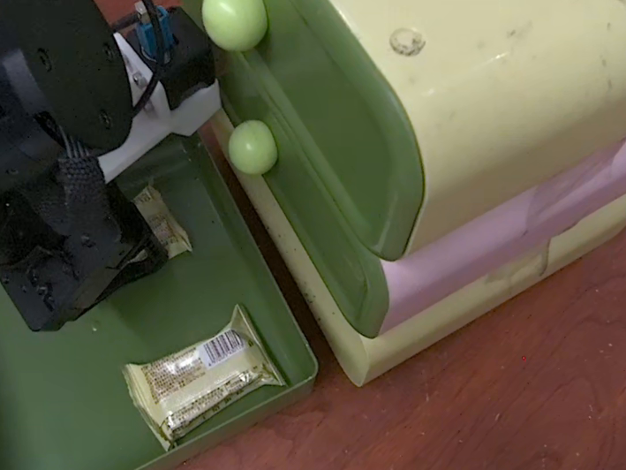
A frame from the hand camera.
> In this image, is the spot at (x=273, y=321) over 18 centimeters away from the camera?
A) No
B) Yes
B
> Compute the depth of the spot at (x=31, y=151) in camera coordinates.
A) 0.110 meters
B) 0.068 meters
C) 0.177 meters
C
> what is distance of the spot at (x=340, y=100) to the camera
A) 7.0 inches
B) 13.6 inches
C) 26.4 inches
A
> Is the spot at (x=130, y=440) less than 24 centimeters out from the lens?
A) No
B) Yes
A
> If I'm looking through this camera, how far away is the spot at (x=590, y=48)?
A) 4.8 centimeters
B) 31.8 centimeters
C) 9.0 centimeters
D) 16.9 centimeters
D
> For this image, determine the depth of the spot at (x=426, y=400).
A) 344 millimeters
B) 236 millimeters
A
